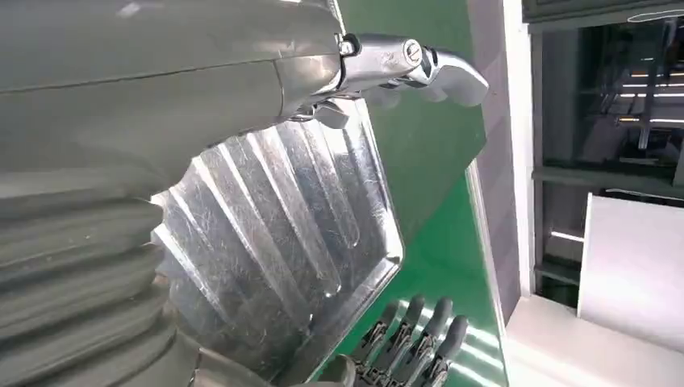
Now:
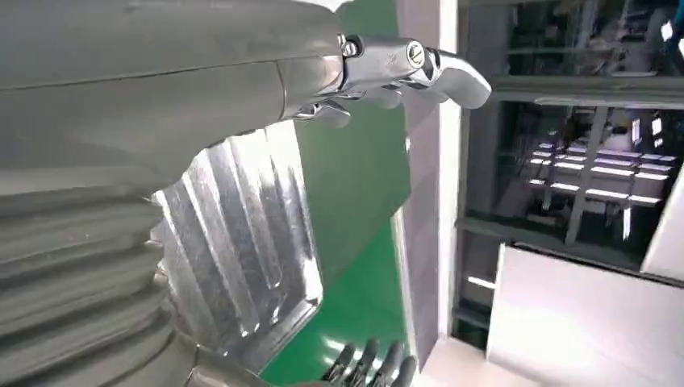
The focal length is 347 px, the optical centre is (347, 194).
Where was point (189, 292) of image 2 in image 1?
[269, 254]
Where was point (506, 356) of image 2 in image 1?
[599, 312]
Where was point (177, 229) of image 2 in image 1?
[248, 190]
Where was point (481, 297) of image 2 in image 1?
[568, 251]
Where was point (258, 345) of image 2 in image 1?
[343, 306]
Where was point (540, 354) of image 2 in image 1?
[643, 309]
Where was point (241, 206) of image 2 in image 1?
[310, 162]
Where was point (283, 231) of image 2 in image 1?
[356, 187]
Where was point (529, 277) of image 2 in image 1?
[625, 226]
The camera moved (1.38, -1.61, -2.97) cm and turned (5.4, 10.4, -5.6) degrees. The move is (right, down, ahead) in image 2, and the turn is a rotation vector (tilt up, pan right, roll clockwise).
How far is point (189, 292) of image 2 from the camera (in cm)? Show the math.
In image 1: (269, 254)
Lens distortion: small
Without the rotation = (269, 254) rotated by (-5.4, -10.4, 5.6) degrees = (189, 281)
Parallax in y = 281 - 292 = -11 px
Pixels from centre = 281 - 194 = 87 px
Depth = (focal length * move down - pixels from centre * move ahead) / parallax = (347 * (-1.61) - 87 * (-2.97)) / (-11) = (-558.67 - (-258.39)) / (-11) = -300.28 / (-11) = 27.3 cm
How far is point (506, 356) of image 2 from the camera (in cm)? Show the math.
In image 1: (599, 312)
Lens distortion: small
Without the rotation = (599, 312) rotated by (-5.4, -10.4, 5.6) degrees = (508, 355)
Parallax in x = 508 - 506 = 2 px, too small to triangulate
Depth by eye ≈ 240.9 cm
